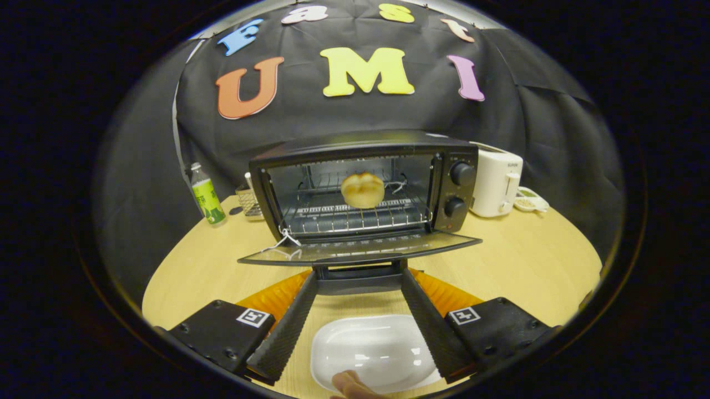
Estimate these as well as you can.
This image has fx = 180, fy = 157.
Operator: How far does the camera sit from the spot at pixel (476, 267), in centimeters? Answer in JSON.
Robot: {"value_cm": 23.4}
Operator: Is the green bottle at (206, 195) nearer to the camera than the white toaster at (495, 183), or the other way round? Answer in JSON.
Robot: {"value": "white toaster"}
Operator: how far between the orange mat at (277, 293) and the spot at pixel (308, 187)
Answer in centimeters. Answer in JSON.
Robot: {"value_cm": 33.6}
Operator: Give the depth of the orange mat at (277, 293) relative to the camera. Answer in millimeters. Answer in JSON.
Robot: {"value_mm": 101}
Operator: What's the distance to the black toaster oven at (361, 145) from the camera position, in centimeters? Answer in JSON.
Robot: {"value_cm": 20.7}
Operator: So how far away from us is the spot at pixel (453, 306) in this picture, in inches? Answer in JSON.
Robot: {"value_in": 3.1}
